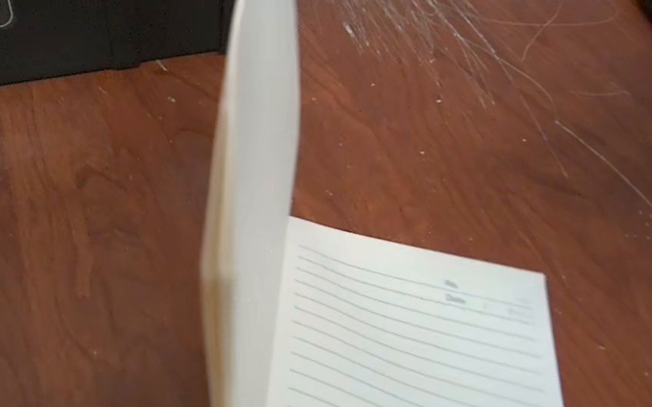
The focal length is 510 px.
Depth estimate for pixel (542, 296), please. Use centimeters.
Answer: 28.0
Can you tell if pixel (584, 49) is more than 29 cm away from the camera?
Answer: Yes
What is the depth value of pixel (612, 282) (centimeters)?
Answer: 29.9
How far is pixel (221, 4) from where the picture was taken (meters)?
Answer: 0.305
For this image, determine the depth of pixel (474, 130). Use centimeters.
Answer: 34.8
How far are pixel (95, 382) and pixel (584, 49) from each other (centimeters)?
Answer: 39.7
